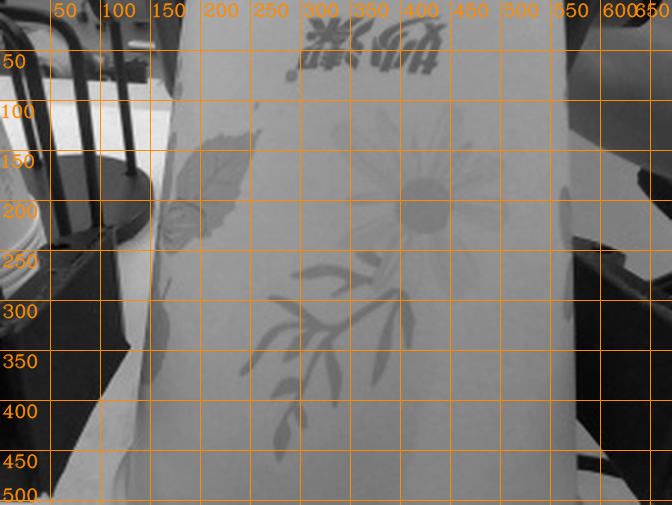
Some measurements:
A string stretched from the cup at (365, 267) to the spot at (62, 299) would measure four centimetres.
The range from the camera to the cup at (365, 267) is seven centimetres.
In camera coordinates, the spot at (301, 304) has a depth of seven centimetres.
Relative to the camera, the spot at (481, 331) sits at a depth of seven centimetres.
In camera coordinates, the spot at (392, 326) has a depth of seven centimetres.
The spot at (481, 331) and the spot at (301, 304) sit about two centimetres from each other.
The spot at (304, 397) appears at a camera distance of seven centimetres.
